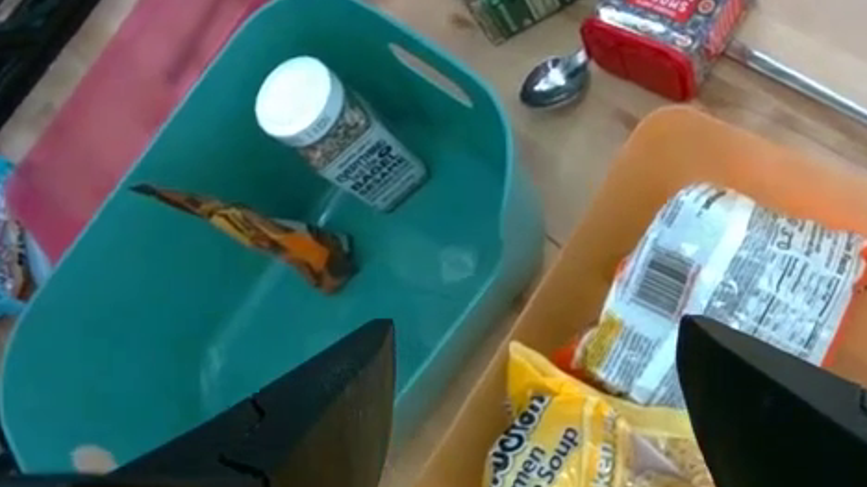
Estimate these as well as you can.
**Question:** Which of the spice jar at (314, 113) or the brown snack wrapper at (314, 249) would a wiper moving upward from the image's bottom border reach sooner?
[a] the brown snack wrapper
[b] the spice jar
**Answer:** [a] the brown snack wrapper

**Question:** If the gripper must move toward the spice jar, should it shift left or right in the camera image?
[a] right
[b] left
**Answer:** [b] left

